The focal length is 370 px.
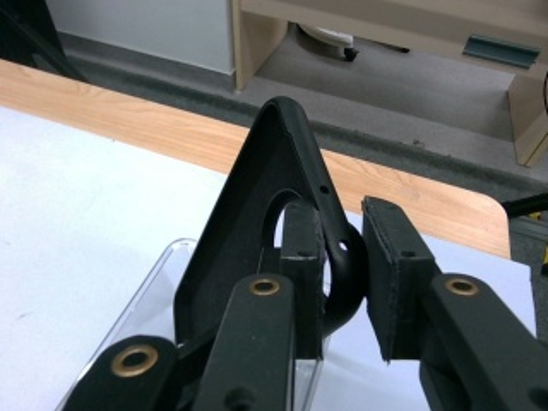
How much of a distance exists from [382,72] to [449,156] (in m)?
0.605

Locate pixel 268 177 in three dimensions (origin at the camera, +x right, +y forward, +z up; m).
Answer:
(-0.002, 0.160, 0.012)

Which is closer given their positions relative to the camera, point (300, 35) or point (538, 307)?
point (538, 307)

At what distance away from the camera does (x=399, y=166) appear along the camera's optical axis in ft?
4.345

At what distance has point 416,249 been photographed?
7.6 cm

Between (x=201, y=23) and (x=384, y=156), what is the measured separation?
84.0 cm

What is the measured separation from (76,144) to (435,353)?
1.281 feet

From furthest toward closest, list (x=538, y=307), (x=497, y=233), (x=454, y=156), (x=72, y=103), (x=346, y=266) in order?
(x=454, y=156) → (x=538, y=307) → (x=72, y=103) → (x=497, y=233) → (x=346, y=266)

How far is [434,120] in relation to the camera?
4.973 ft

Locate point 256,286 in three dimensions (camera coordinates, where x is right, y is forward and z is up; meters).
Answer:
(-0.003, 0.072, -0.016)

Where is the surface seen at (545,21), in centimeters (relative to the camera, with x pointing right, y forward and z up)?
(78.0, 99.6, 53.1)

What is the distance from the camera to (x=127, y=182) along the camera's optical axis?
0.347m

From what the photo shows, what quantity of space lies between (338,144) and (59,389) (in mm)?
1267

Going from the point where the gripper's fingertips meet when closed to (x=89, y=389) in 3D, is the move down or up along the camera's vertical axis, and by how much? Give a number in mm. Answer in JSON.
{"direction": "down", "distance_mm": 17}

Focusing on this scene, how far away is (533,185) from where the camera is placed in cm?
128.5

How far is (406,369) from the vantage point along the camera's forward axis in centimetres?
24.1

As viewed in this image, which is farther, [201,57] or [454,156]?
[201,57]

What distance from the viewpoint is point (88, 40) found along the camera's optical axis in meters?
1.642

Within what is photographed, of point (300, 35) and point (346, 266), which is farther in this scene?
point (300, 35)

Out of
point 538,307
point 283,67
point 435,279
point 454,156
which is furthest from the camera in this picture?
point 283,67

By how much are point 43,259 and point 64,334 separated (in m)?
0.068

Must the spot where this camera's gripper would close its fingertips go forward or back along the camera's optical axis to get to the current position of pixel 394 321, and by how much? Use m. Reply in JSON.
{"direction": "back", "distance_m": 0.035}

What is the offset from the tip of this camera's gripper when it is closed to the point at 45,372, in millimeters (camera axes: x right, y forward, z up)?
(-158, 128, -94)

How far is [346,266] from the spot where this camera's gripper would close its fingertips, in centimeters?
2.1

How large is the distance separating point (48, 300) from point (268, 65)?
64.22 inches

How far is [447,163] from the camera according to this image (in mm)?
1346

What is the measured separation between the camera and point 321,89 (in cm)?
162.7
